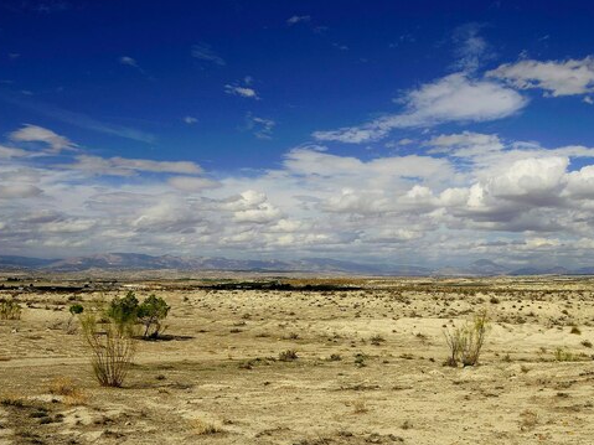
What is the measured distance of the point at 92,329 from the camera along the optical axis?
17073mm

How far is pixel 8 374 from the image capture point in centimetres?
1792

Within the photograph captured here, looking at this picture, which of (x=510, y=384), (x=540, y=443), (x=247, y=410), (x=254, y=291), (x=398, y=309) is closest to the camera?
(x=540, y=443)

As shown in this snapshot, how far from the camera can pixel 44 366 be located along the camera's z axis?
809 inches

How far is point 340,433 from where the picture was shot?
436 inches

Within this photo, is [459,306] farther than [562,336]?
Yes

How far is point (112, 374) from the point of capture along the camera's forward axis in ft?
53.6

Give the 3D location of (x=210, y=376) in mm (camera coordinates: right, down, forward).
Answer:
(-3300, 5910, 19092)

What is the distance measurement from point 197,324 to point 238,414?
2942cm

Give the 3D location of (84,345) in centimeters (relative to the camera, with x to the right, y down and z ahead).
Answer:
(-1142, 668, 2750)

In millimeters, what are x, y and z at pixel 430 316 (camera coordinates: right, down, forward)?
(11879, 8395, 43014)

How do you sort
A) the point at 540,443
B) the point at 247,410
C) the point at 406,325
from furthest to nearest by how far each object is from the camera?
the point at 406,325
the point at 247,410
the point at 540,443

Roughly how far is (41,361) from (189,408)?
11724 millimetres

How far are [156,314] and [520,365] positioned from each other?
21.8 meters

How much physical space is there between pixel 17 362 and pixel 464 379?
59.4 feet

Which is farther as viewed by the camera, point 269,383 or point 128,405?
point 269,383

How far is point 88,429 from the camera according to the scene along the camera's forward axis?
11.3 meters

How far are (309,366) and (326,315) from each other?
23881 mm

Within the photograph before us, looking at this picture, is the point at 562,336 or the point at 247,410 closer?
the point at 247,410

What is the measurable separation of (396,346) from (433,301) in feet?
87.9

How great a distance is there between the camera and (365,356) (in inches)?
999

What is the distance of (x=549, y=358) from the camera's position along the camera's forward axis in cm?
2522

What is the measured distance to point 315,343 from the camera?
3171cm
